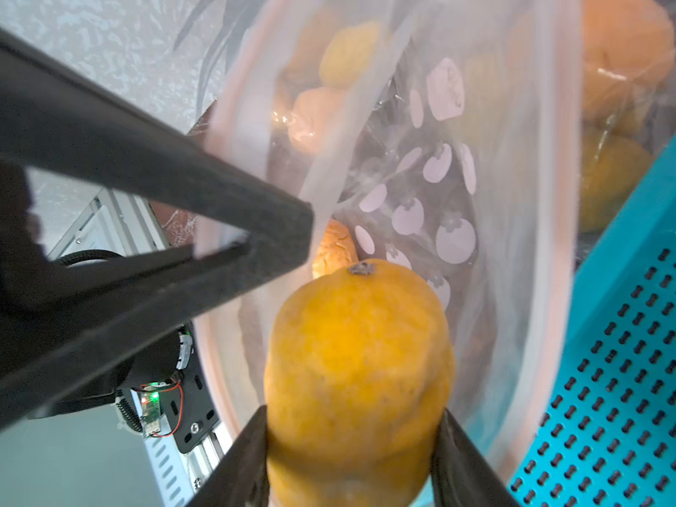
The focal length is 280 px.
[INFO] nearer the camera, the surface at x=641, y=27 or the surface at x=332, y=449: The surface at x=332, y=449
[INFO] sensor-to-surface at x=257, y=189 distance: 0.064 metres
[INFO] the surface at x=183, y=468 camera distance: 0.303 metres
